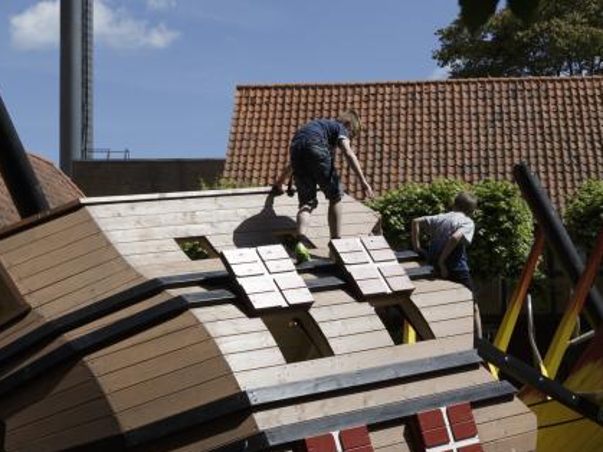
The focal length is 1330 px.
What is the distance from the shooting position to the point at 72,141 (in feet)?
112

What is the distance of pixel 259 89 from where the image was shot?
28.6 m

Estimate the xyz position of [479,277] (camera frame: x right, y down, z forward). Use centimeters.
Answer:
(298, 85, 2211)

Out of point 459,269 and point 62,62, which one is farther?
point 62,62

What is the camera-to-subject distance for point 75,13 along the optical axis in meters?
33.6

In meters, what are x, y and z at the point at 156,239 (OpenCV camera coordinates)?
(-0.81, 0.08, 7.49)

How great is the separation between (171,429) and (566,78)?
22.7 meters

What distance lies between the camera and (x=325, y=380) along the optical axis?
6.84 meters

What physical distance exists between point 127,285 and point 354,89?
22.1 m

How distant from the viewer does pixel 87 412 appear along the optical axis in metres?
6.61

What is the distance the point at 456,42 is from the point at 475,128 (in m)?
11.8

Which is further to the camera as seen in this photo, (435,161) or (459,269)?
(435,161)

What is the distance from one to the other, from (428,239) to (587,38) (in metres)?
27.7

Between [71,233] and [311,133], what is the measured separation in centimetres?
196

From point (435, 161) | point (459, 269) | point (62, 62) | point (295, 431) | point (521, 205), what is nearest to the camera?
point (295, 431)

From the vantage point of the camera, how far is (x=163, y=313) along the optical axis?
687cm

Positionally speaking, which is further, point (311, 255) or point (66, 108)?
point (66, 108)

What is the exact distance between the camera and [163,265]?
287 inches

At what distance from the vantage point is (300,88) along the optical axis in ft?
94.5

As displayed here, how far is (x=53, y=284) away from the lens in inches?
283

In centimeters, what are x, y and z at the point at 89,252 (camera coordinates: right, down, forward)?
(-115, 14, 732)

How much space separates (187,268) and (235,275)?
0.90ft

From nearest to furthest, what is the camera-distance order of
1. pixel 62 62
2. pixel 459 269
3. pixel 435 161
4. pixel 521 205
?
pixel 459 269 → pixel 521 205 → pixel 435 161 → pixel 62 62
